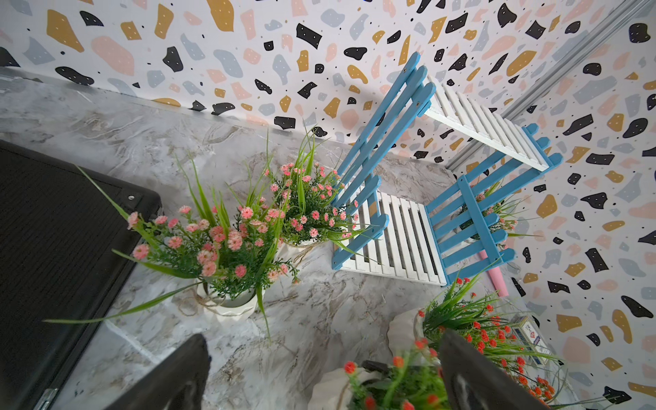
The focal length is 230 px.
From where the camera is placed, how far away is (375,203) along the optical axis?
354 millimetres

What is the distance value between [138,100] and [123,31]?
107 millimetres

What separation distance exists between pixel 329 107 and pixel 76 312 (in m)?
0.556

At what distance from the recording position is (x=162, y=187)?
0.382 meters

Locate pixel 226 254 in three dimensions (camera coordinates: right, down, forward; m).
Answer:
(-0.093, 0.037, 0.216)

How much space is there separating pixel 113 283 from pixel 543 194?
967mm

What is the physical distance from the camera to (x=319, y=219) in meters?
0.319

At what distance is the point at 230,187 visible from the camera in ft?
1.422

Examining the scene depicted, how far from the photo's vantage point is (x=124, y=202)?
0.952 feet

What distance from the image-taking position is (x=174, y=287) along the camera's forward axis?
12.64 inches

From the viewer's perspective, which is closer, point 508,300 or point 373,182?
point 373,182

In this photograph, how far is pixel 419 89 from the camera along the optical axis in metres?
0.317

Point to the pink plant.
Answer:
[219, 245]

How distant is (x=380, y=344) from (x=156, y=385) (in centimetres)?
40.6

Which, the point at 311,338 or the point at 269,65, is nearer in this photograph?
the point at 311,338

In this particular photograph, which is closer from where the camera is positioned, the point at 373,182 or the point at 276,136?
the point at 373,182

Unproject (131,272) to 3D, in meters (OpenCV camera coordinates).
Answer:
(-0.257, 0.075, 0.305)

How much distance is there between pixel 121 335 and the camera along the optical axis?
0.274 meters
